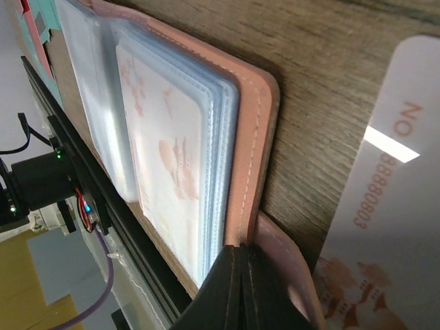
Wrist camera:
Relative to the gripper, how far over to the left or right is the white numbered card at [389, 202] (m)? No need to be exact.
0.03 m to the right
